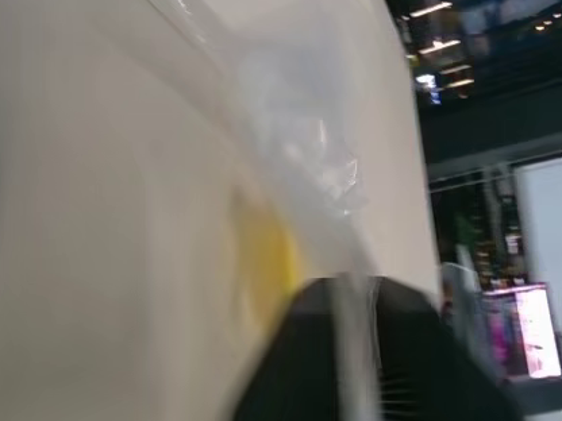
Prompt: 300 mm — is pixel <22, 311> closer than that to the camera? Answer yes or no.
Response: Yes

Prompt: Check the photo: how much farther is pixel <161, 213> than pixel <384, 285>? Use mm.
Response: 88

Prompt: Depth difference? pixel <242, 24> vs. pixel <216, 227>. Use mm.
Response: 69

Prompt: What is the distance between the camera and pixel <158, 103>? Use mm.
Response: 189

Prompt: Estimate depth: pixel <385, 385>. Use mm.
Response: 67

